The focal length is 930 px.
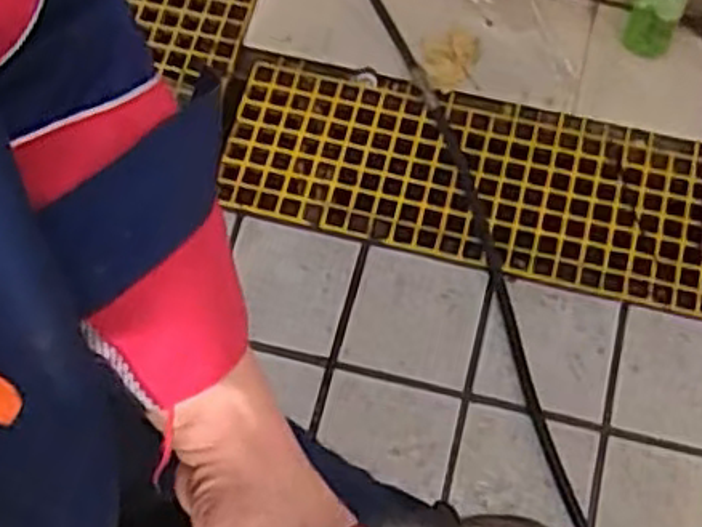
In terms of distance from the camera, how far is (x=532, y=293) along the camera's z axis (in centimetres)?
150.0

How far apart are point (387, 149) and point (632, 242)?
0.451 metres

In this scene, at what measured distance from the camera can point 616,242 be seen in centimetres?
151.2

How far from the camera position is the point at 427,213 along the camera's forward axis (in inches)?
62.29

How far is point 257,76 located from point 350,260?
1.340 feet

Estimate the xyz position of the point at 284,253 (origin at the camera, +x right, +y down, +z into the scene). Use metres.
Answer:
(-0.111, -0.017, 1.588)

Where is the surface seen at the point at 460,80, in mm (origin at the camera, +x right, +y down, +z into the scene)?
(198, -328, 1659)

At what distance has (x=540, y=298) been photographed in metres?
1.497

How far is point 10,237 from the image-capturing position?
0.283 m

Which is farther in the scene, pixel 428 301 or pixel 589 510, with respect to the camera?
pixel 428 301

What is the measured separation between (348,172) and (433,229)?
18.7 cm

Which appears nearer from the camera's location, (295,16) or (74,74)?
(74,74)

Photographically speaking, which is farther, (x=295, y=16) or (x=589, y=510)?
(x=295, y=16)

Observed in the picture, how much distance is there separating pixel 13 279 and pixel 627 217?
135.5 cm

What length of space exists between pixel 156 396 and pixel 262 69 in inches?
54.34

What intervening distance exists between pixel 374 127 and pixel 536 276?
0.398 metres

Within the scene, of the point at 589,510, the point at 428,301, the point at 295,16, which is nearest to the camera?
the point at 589,510

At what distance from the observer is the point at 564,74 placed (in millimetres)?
1611

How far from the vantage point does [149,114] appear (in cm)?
40.7

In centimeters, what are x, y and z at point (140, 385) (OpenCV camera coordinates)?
(-9.1, 5.3, 41.3)

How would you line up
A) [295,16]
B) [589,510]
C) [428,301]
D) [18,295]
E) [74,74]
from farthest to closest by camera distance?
[295,16] → [428,301] → [589,510] → [74,74] → [18,295]

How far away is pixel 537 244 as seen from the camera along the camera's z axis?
59.80 inches

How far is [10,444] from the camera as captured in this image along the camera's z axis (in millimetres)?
294
